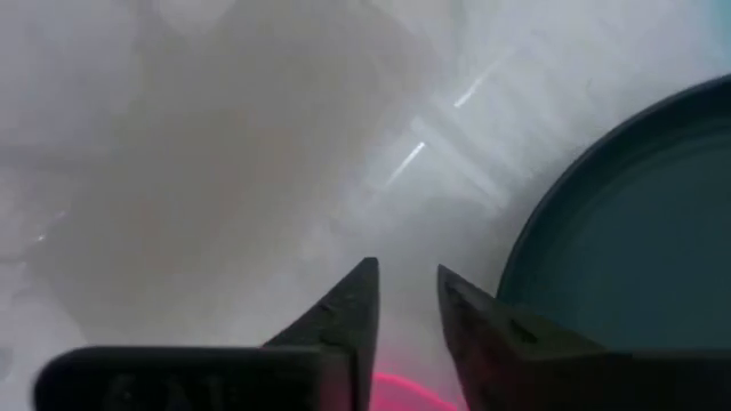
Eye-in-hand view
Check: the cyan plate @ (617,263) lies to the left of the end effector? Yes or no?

No

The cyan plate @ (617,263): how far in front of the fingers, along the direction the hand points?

Close to 3.2 centimeters.

